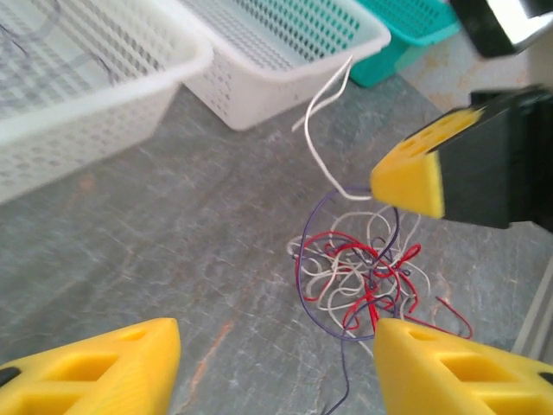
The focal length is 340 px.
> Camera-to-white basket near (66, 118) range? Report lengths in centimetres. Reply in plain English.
About 18.6 centimeters.
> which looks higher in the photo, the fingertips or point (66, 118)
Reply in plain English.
In the photo, point (66, 118) appears higher than the fingertips.
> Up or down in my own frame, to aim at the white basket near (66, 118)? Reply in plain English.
Nudge it up.
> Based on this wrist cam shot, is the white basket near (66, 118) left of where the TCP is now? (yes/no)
yes
